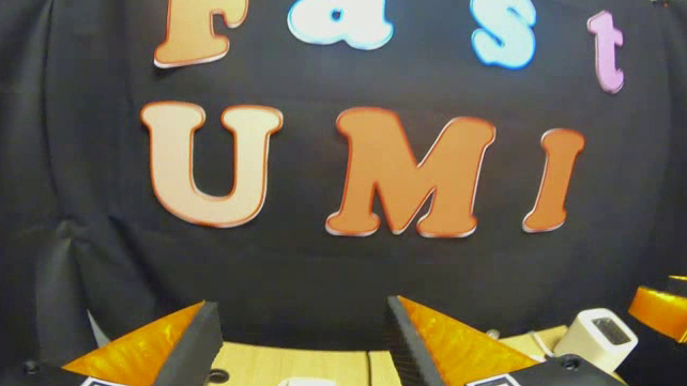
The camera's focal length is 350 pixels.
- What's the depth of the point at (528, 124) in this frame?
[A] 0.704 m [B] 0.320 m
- A
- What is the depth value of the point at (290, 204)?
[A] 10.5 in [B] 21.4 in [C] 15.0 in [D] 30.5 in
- D
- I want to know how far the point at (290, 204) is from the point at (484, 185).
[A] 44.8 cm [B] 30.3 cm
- A
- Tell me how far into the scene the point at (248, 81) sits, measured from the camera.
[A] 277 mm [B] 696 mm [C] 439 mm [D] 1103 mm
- B
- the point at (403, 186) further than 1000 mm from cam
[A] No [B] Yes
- A
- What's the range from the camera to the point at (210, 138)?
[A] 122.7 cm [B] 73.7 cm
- B
